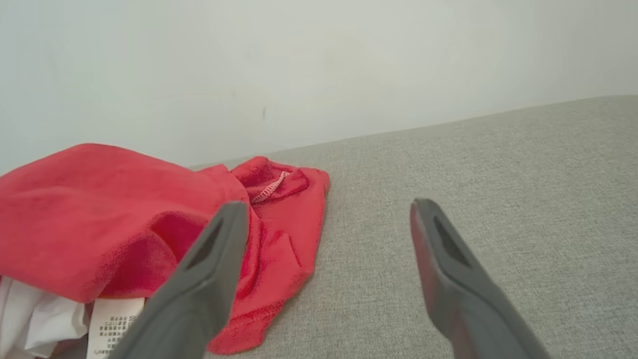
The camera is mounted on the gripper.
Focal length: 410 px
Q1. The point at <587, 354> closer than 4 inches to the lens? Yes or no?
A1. no

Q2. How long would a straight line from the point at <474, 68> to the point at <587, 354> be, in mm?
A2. 451 millimetres

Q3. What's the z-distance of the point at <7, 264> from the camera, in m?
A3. 0.20 metres

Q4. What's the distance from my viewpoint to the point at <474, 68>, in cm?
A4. 55 centimetres

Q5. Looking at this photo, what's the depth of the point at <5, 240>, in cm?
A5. 21 centimetres

